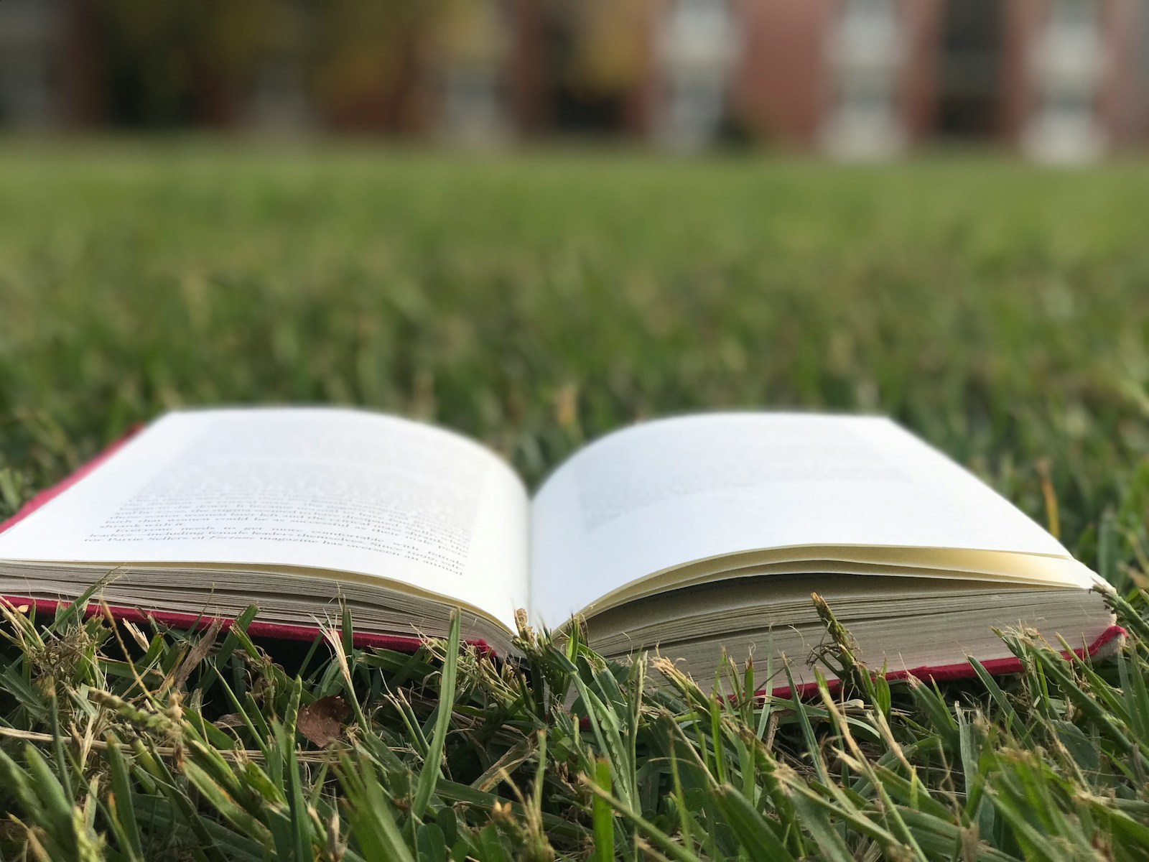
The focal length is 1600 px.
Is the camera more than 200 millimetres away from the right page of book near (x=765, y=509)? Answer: yes
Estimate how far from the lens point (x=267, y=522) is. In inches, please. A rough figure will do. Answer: 16
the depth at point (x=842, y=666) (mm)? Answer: 387
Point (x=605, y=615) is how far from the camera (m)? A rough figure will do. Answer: 0.39
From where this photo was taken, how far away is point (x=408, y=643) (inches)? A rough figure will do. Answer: 15
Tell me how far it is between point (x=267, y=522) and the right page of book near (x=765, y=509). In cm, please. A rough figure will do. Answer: 12
